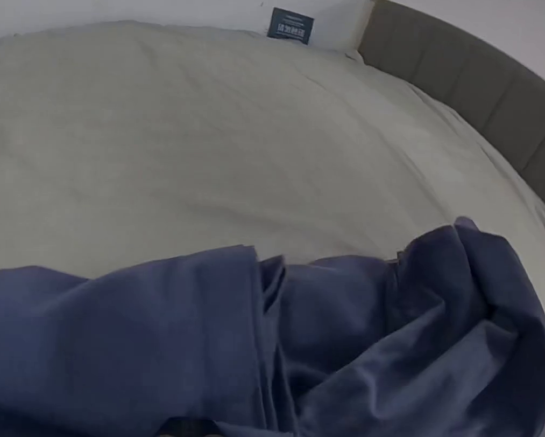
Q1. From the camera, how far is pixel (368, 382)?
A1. approx. 12.2 centimeters

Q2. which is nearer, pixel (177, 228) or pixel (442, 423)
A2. pixel (442, 423)

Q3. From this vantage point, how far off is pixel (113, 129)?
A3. approx. 23.4 centimeters

